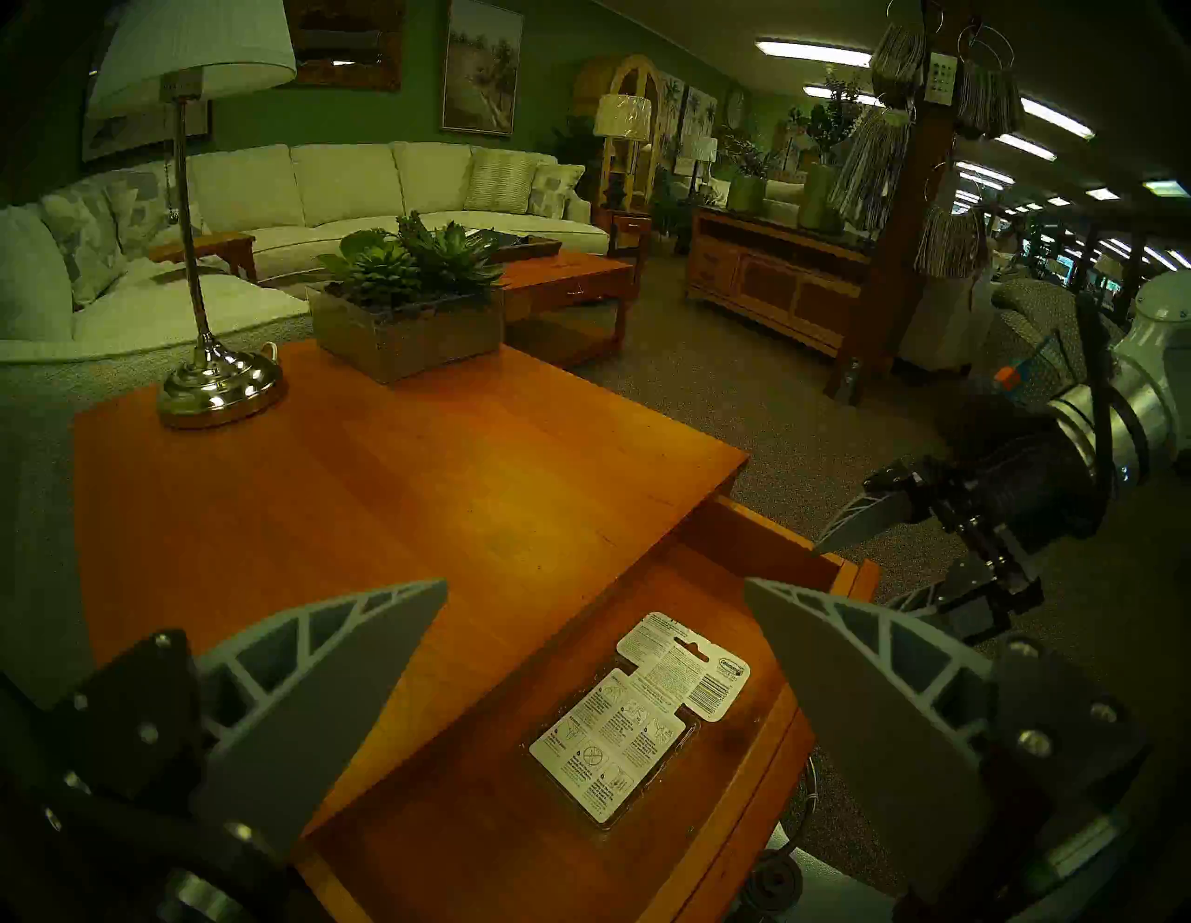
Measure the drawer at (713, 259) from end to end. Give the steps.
Real span ≈ 31.8 cm
Edge pixels: (706, 288), (719, 242)
Span in the image = √((719 − 706)² + (288 − 242)²) = 48 px
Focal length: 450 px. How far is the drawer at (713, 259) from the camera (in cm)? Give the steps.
Distance from the camera = focal length × real span / span in the image = 450 × 31.8 / 48 = 298.1 cm
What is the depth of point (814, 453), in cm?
173.9
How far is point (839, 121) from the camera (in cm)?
229.0
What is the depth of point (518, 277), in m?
1.701
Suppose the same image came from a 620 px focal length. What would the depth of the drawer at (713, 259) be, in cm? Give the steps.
Distance from the camera = focal length × real span / span in the image = 620 × 31.8 / 48 = 410.8 cm
